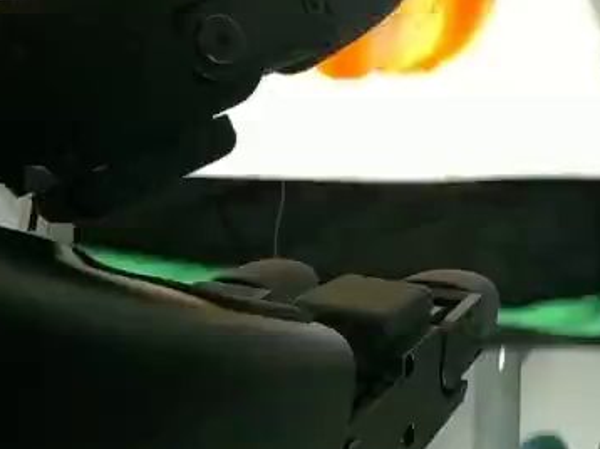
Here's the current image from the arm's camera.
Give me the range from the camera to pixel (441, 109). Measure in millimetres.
384 millimetres
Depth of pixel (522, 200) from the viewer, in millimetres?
823 millimetres
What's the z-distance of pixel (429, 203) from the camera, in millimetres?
846 millimetres
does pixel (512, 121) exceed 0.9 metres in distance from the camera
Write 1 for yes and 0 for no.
0
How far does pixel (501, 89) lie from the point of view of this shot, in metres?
0.340 metres
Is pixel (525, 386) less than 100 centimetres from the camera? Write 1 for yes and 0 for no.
0
